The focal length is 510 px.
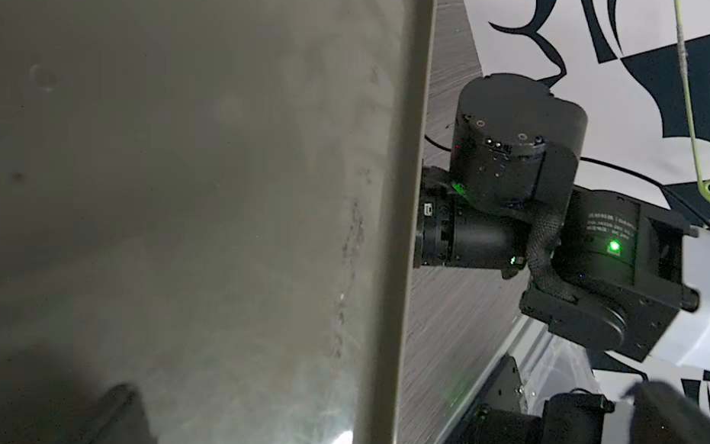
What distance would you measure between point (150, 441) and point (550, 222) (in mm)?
209

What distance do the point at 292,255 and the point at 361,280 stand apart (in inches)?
1.11

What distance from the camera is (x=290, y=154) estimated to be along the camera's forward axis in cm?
14.4

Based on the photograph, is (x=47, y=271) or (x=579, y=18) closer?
(x=47, y=271)

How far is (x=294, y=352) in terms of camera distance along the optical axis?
14.5cm

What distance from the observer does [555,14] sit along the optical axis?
2.143 ft

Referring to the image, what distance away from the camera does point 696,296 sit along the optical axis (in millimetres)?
259

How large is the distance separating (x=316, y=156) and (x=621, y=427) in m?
0.436

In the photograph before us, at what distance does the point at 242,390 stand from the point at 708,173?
2.225ft

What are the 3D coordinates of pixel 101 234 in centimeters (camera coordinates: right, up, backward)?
(-5.2, -0.1, -11.0)

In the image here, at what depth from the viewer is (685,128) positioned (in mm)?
611

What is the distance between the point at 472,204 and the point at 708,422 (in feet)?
0.636

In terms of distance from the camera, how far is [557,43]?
0.666 m

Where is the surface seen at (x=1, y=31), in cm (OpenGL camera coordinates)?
(-6.7, 3.4, -9.6)

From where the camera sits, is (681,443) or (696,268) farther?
(696,268)

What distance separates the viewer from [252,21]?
135mm

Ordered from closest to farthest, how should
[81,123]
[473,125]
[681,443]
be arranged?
1. [681,443]
2. [81,123]
3. [473,125]

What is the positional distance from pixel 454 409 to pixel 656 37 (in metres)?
0.475

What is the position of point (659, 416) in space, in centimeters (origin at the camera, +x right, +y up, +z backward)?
(5.1, -3.0, -9.0)

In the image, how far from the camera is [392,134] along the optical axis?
175 mm

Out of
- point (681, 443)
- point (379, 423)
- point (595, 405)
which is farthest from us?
point (595, 405)

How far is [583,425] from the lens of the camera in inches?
18.90

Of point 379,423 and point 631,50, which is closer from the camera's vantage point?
point 379,423
